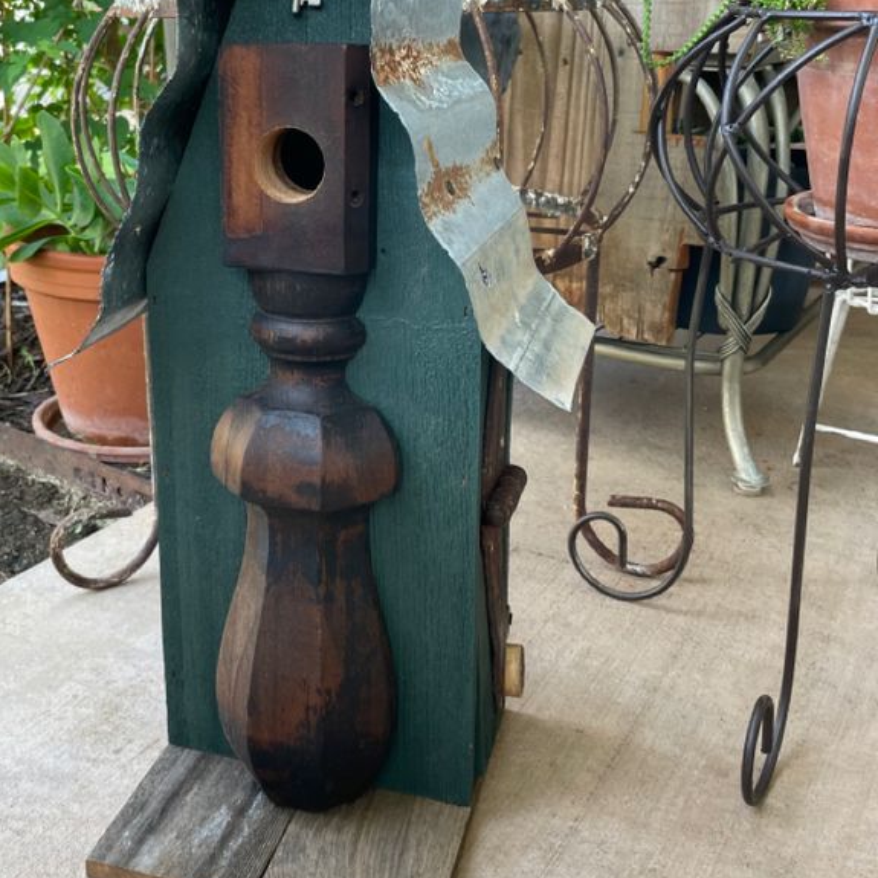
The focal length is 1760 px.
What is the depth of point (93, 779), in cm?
104.5
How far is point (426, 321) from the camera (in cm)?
91.9
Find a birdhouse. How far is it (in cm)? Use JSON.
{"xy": [327, 353], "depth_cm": 92.3}
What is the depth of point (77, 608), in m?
1.246
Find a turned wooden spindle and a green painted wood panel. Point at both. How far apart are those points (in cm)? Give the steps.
Turned wooden spindle: at (303, 431), depth ≈ 92.0 cm
Green painted wood panel: at (385, 376), depth ≈ 93.6 cm
Gap across the image ≈ 5.2 cm
Depth gap = 93.6 − 92.0 = 1.6 cm
Total distance = √(gap across the image² + depth gap²) = √(5.2² + 1.6²) = 5.4 cm
